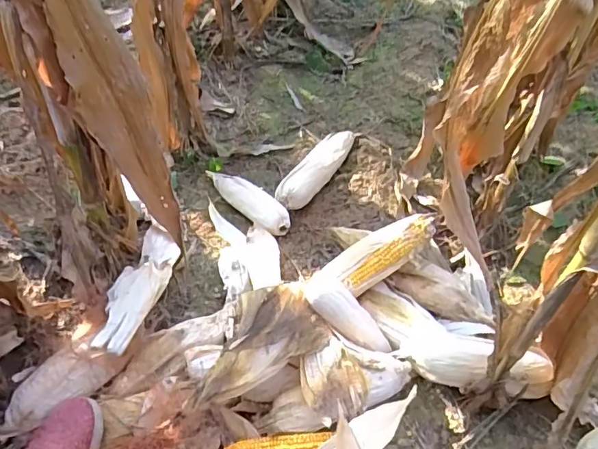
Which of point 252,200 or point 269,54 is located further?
point 269,54

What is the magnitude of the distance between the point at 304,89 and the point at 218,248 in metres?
0.64

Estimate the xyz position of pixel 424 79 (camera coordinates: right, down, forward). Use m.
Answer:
(0.344, -0.396, 1.383)

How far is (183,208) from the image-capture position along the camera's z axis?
1.05 metres

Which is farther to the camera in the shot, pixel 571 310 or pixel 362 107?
pixel 362 107

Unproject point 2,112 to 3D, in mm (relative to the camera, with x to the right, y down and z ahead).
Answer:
(-786, -296, 1338)

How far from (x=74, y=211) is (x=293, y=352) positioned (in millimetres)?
375

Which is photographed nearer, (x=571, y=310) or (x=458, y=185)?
(x=571, y=310)

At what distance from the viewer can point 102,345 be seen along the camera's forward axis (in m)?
0.73

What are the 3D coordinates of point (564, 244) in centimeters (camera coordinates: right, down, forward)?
(27.6, 2.0, 52.4)

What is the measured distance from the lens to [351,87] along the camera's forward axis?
4.587ft

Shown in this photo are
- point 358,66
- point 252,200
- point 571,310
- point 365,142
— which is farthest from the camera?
point 358,66

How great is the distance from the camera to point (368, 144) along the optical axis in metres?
1.11

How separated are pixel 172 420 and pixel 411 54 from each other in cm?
121.7

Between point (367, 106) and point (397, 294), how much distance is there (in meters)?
0.65

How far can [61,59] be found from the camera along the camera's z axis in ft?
1.91

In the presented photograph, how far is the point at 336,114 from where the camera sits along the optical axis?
131.2cm

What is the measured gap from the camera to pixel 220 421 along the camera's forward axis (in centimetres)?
69.7

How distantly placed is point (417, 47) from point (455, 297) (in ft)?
3.09

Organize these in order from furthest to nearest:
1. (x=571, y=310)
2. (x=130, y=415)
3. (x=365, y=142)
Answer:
(x=365, y=142) → (x=130, y=415) → (x=571, y=310)

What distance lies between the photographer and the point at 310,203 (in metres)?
1.04

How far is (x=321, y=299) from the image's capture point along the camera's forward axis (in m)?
0.74

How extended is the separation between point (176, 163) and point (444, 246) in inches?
24.09
